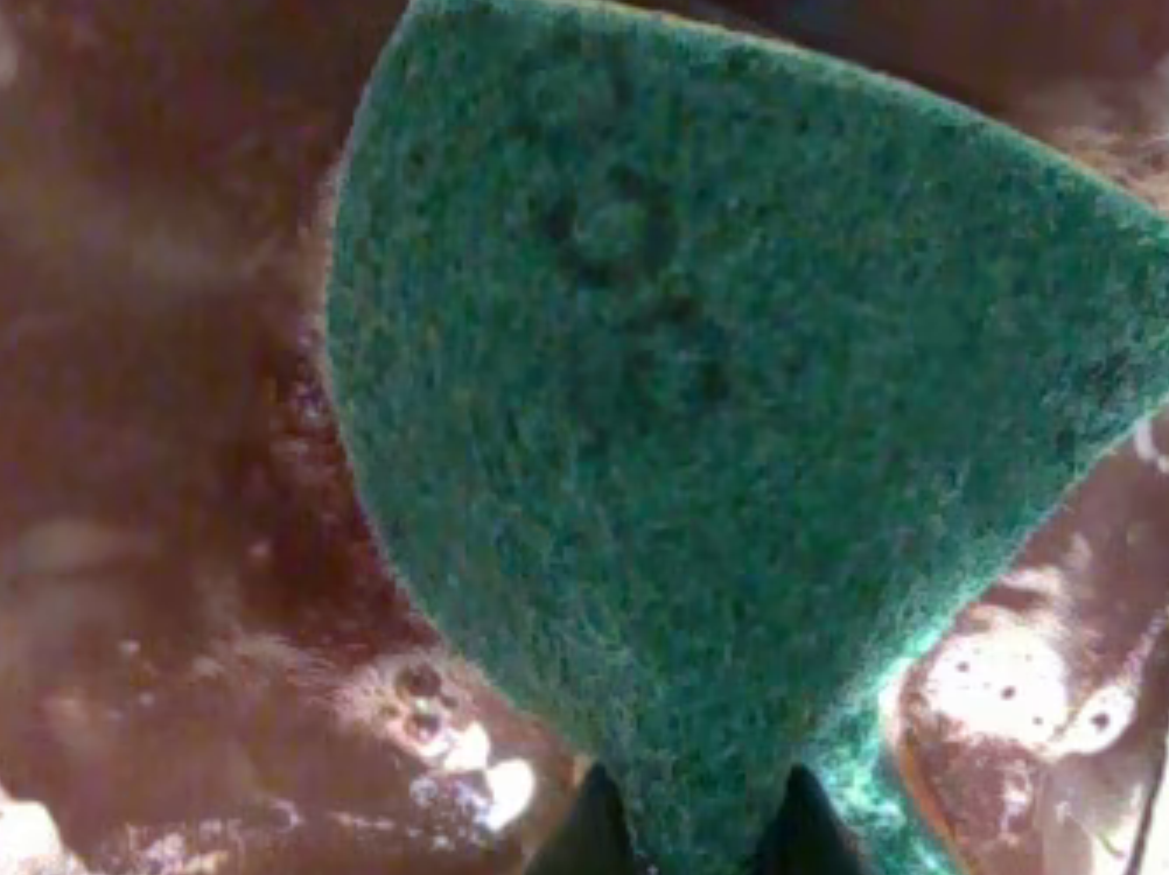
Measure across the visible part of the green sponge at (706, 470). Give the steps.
True span: about 5.5 cm
Endpoints: (339, 191), (932, 642)
Apparent span = sqrt((932 - 339)^2 + (642 - 191)^2) = 745 px
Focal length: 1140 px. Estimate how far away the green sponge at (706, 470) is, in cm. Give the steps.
Depth = focal length * true span / apparent span = 1140 * 5.5 / 745 = 8.4 cm
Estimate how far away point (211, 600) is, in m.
0.096
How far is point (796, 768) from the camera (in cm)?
9.0
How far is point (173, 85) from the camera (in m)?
0.086
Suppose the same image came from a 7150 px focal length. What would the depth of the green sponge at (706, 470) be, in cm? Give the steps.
Depth = focal length * true span / apparent span = 7150 * 5.5 / 745 = 52.8 cm
